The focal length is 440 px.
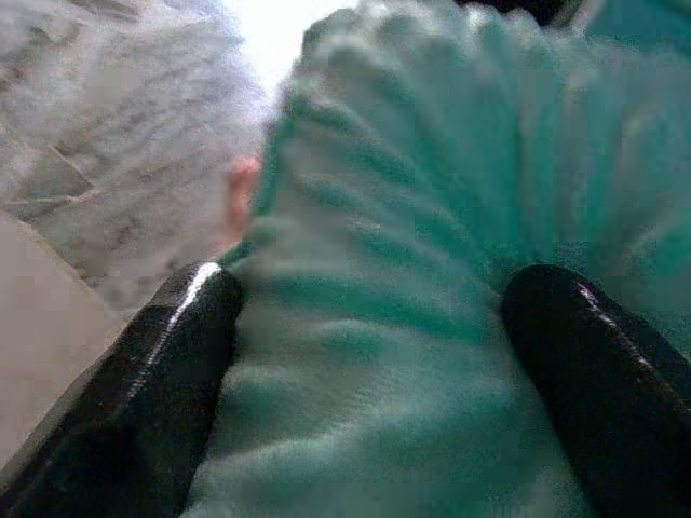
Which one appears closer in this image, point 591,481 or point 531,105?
point 591,481

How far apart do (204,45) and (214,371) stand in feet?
3.363

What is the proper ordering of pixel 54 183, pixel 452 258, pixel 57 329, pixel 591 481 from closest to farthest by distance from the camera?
pixel 591 481 < pixel 452 258 < pixel 57 329 < pixel 54 183

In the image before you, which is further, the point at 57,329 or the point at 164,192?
the point at 164,192

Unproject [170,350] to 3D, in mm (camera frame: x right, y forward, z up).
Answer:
(-27, 67, -14)

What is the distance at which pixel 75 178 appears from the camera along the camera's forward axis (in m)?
0.639

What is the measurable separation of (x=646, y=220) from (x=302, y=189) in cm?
7.2

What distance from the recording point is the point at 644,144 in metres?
0.094

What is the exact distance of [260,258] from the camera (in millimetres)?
93

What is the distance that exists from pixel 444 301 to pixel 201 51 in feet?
3.304

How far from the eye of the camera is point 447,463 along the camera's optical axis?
0.065 m

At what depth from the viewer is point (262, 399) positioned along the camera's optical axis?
0.071 metres

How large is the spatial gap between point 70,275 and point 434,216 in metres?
0.587

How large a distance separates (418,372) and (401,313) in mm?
11

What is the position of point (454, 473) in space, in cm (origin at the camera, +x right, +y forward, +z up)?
(1.5, 6.5, -3.2)

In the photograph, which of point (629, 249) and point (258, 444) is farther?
point (629, 249)

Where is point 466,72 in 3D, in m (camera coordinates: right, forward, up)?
(0.027, 0.102, 0.043)

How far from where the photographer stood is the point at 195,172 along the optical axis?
2.348ft

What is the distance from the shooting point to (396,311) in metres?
0.076

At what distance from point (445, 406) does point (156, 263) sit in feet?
1.945

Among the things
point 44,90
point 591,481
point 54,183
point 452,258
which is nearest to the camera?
point 591,481

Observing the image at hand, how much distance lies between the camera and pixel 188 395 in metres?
0.068

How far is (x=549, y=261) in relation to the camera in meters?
0.099
